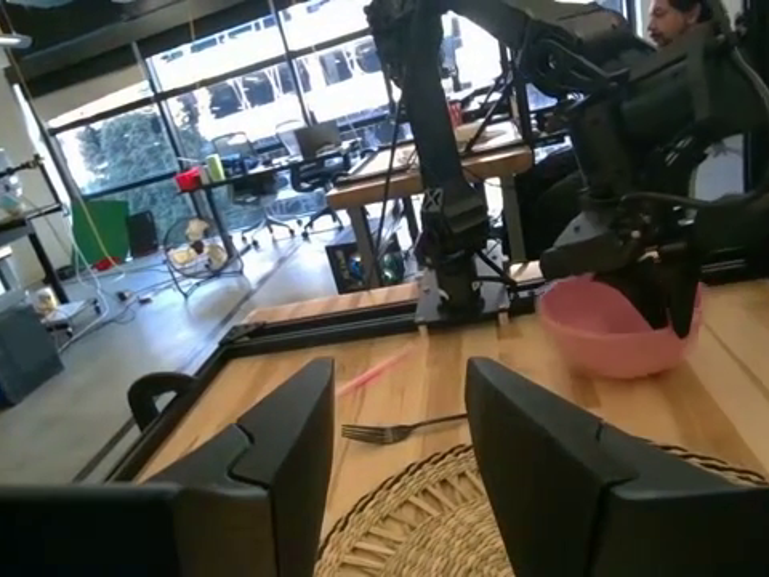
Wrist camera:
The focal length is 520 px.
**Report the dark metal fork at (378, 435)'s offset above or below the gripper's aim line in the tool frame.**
257 mm down

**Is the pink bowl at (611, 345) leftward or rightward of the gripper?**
right

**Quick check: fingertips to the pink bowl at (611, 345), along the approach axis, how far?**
roughly 340 mm

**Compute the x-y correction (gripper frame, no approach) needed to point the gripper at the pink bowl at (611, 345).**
226 mm right, 153 mm down

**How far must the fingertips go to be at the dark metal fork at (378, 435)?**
roughly 433 mm

